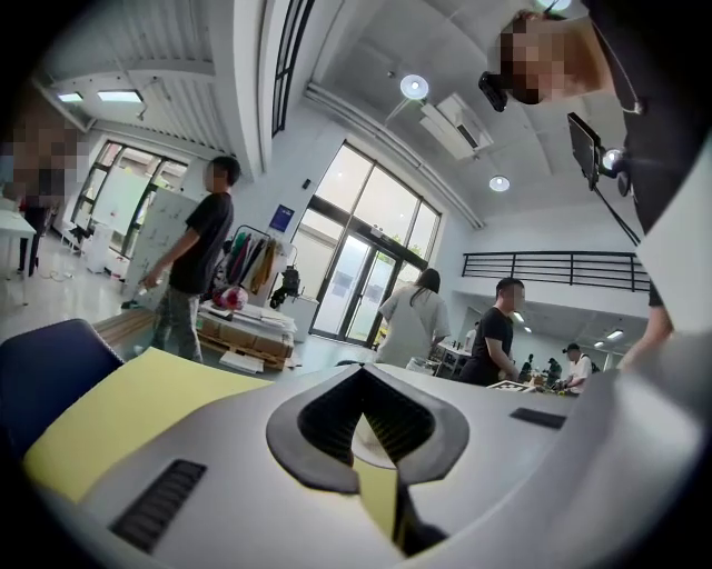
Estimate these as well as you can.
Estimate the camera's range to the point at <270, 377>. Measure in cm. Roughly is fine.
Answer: Roughly 149 centimetres.
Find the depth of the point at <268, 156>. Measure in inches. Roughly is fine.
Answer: 84 inches from the camera.
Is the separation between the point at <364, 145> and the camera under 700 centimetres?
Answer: yes
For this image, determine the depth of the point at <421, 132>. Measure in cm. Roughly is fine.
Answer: Roughly 343 centimetres from the viewpoint.
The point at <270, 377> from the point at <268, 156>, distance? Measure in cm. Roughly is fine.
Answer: It's about 313 centimetres.
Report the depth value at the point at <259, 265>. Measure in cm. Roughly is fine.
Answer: Roughly 219 centimetres.
